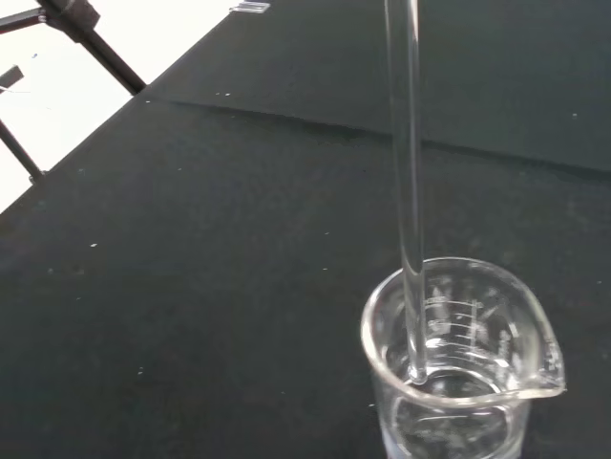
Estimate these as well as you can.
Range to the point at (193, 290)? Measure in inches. roughly 15in
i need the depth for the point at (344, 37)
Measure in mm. roughly 583mm
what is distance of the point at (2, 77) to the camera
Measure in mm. roughly 2260mm
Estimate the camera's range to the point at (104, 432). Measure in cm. roughly 32cm
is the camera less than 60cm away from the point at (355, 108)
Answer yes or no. yes
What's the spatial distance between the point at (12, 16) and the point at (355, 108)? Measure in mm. roughly 340mm
